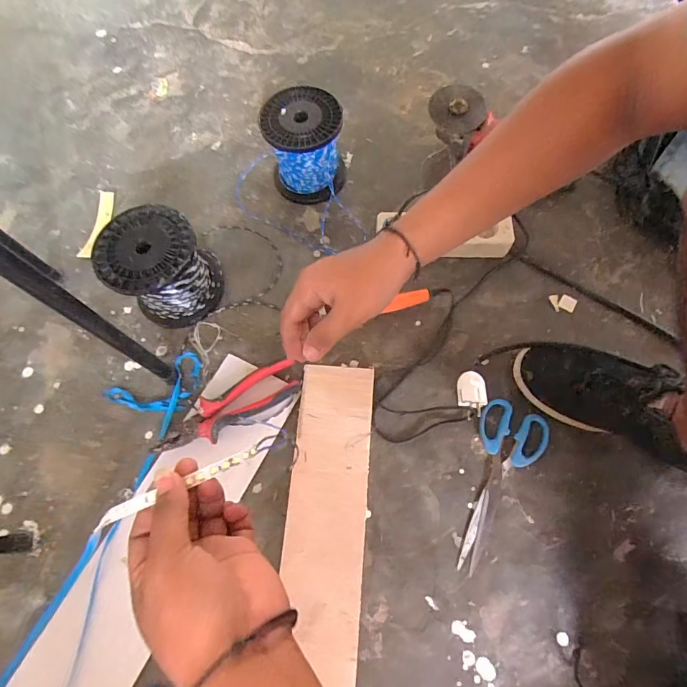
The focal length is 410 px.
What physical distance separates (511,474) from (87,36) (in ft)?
3.815

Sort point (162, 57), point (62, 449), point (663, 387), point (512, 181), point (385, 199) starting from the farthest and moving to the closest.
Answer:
point (162, 57)
point (385, 199)
point (62, 449)
point (663, 387)
point (512, 181)

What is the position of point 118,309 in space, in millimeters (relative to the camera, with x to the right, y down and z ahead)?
(-339, -52, 624)

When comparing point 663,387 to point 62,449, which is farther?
point 62,449

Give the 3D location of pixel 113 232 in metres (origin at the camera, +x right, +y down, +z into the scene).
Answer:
(-0.297, -0.144, 0.531)

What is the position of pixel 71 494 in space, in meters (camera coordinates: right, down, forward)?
(-0.346, 0.191, 0.541)

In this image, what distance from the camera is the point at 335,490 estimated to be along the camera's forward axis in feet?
1.677

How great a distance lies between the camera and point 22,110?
2.552 ft

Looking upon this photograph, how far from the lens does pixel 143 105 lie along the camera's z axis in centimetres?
76.7

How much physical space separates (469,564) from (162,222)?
1.847 feet

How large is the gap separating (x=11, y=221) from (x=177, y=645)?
77.0cm

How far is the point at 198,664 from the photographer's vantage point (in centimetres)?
20.7

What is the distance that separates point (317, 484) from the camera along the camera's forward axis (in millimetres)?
511

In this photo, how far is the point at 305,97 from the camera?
1.948 ft

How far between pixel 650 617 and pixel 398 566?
27.5cm

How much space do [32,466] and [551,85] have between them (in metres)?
0.717

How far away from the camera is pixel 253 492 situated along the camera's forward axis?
528 mm

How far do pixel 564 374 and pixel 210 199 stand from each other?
0.603 m

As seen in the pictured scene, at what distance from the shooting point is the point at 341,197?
2.220ft

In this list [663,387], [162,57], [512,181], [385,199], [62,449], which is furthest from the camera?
[162,57]

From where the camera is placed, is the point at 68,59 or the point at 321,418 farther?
the point at 68,59

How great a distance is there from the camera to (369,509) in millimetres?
517
